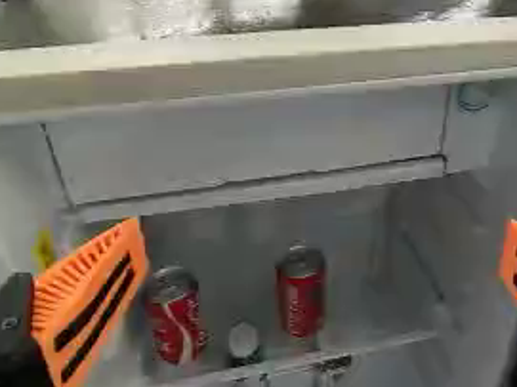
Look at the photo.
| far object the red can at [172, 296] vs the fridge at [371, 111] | red can |
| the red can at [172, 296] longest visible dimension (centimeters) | 11 |
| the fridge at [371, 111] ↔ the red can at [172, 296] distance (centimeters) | 30 |
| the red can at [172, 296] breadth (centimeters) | 5 |
